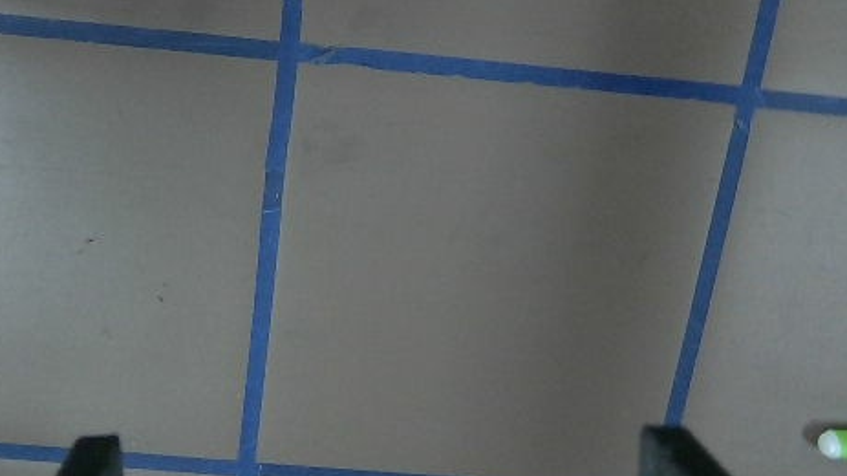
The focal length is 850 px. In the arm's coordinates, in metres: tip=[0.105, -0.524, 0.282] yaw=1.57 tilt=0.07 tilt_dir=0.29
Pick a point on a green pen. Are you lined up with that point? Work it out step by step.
Green pen: pixel (835, 443)
Going straight down, the gripper lands at: (325, 156)
Gap right in the picture ≈ 0.288 m
Gap up in the picture ≈ -0.175 m
Picture right, in the arm's axes = (cos(yaw), sin(yaw)) = (cos(1.57), sin(1.57)) = (0.001, 1.000)
Picture up, in the arm's axes = (-sin(yaw), cos(yaw)) = (-1.000, 0.001)
Move = gap right × picture right + gap up × picture up = 0.288 × (0.001, 1.000) + (-0.175) × (-1.000, 0.001) = (0.175, 0.288) m
Target = tip + move = (0.105, -0.524) + (0.175, 0.288) = (0.280, -0.236) m
Length of the move = √(0.175² + 0.288²) = 0.337 m
Lined up (within 0.02 m)? 0.337 ≥ 0.02, so no
